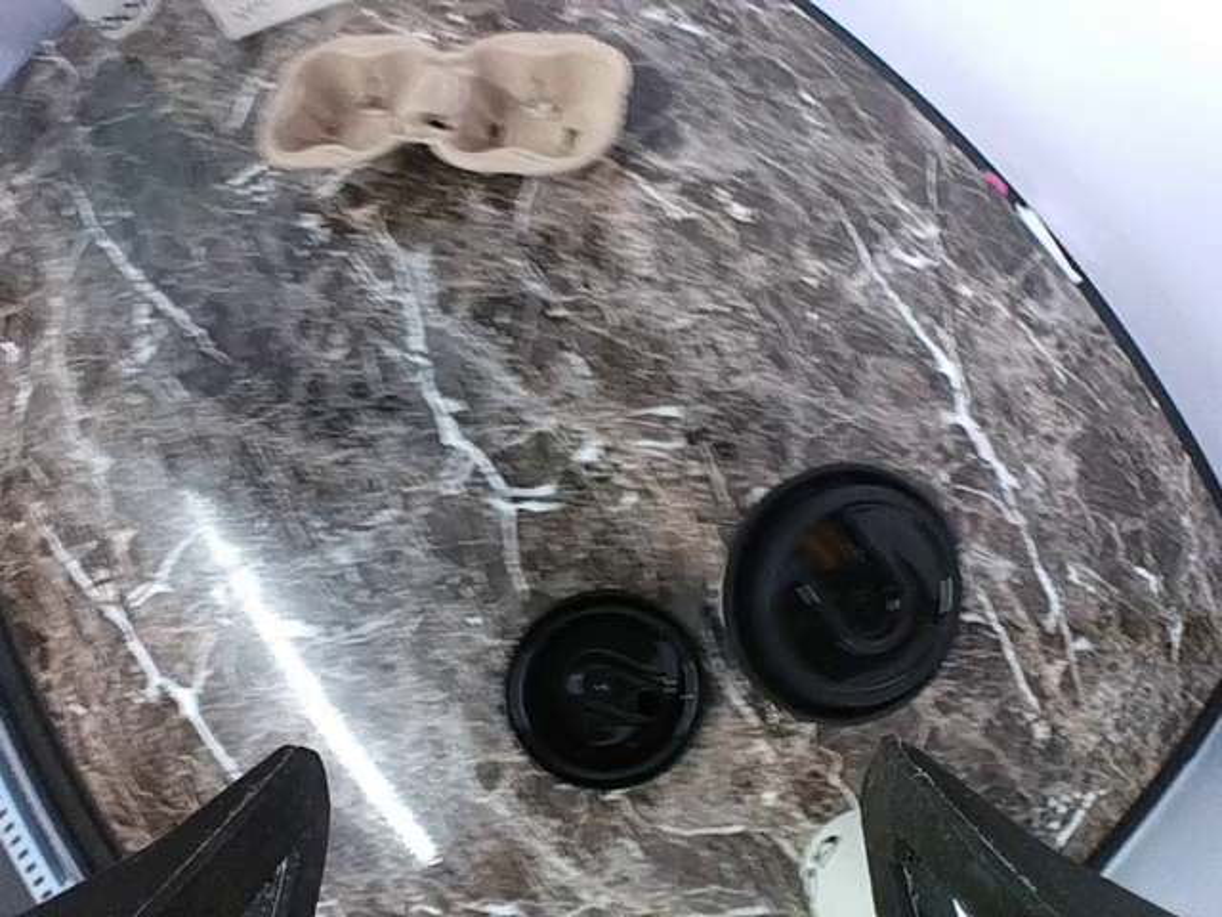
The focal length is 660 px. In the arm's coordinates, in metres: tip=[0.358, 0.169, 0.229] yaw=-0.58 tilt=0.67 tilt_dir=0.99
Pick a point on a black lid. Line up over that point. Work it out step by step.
Black lid: at (604, 688)
Spot straight below the gripper: (596, 672)
Gap right in the picture: about 0.003 m
Gap up in the picture: about -0.009 m
Picture right, in the arm's axes = (cos(yaw), sin(yaw)) = (cos(-0.58), sin(-0.58)) = (0.836, -0.548)
Picture up, in the arm's axes = (-sin(yaw), cos(yaw)) = (0.548, 0.836)
Move = gap right * picture right + gap up * picture up = 0.003 * (0.836, -0.548) + (-0.009) * (0.548, 0.836) = (-0.002, -0.009) m
Target = tip + move = (0.358, 0.169) + (-0.002, -0.009) = (0.356, 0.160) m
Distance to move = sqrt((-0.002)^2 + (-0.009)^2) = 0.009 m
Lined up before moving (within 0.02 m)? 0.009 < 0.02, so yes
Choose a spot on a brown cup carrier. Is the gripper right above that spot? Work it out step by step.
Brown cup carrier: at (520, 104)
Spot straight below the gripper: (596, 672)
Gap right in the picture: about -0.046 m
Gap up in the picture: about 0.322 m
Picture right, in the arm's axes = (cos(yaw), sin(yaw)) = (cos(-0.58), sin(-0.58)) = (0.836, -0.548)
Picture up, in the arm's axes = (-sin(yaw), cos(yaw)) = (0.548, 0.836)
Move = gap right * picture right + gap up * picture up = -0.046 * (0.836, -0.548) + 0.322 * (0.548, 0.836) = (0.138, 0.294) m
Target = tip + move = (0.358, 0.169) + (0.138, 0.294) = (0.496, 0.463) m
Distance to move = sqrt(0.138^2 + 0.294^2) = 0.325 m
Lined up (within 0.02 m)? 0.325 >= 0.02, so no
